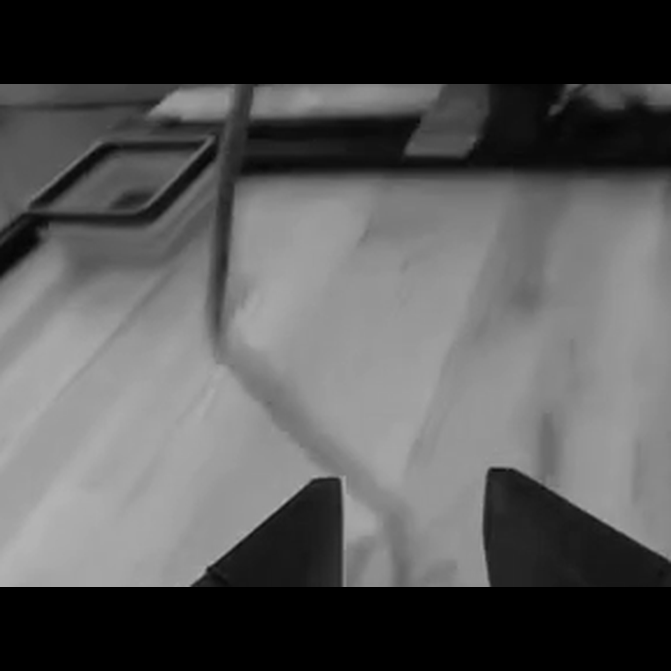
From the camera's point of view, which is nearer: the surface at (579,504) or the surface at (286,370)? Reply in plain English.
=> Going with the surface at (579,504).
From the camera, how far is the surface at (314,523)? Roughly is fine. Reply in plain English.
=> Approximately 0.09 metres.
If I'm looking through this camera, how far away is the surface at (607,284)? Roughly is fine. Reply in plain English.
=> It's about 0.43 metres away.
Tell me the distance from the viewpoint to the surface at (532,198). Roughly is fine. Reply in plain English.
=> It's 0.51 metres away.
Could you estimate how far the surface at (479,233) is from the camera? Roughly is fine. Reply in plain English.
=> Roughly 0.49 metres from the viewpoint.
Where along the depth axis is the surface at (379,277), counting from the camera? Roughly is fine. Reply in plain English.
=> Approximately 0.48 metres.
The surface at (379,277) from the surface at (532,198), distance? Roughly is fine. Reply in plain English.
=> About 0.13 metres apart.
